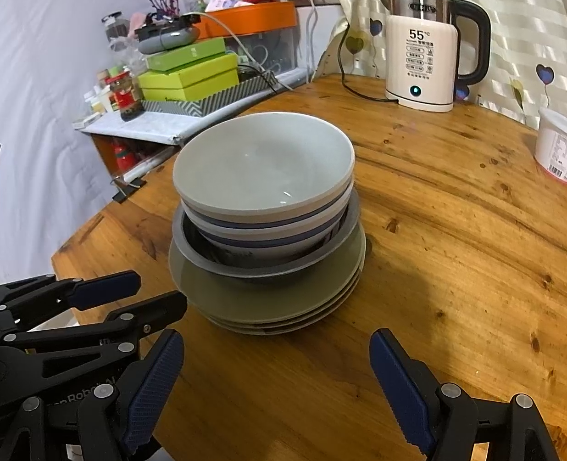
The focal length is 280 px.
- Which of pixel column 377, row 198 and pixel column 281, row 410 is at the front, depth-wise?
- pixel column 281, row 410
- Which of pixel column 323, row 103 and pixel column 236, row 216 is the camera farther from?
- pixel column 323, row 103
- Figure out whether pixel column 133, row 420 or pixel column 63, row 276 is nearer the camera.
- pixel column 133, row 420
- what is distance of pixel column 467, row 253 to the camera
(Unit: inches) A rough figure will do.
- 8 inches
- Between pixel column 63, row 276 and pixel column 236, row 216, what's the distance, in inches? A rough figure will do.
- 11 inches
